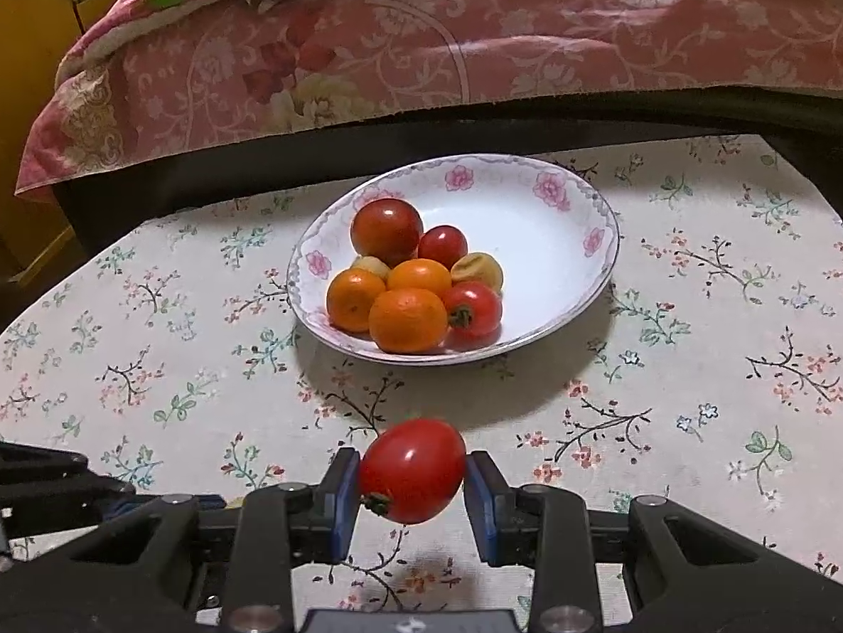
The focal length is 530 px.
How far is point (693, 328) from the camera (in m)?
0.244
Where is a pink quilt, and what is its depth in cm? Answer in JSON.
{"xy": [513, 23], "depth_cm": 30.0}
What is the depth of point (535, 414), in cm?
23.4
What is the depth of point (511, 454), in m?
0.222
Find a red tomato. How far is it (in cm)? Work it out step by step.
Position in the image: (411, 473)
Endpoints: (384, 517), (441, 421)
Size in pixels = sqrt((441 - 384)^2 + (517 - 421)^2) = 112 px
True size: about 3.0 cm
Distance from the camera = focal length * true size / size in pixels = 530 * 3.0 / 112 = 14.2 cm
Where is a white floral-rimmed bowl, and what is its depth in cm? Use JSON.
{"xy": [529, 213], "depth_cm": 31.9}
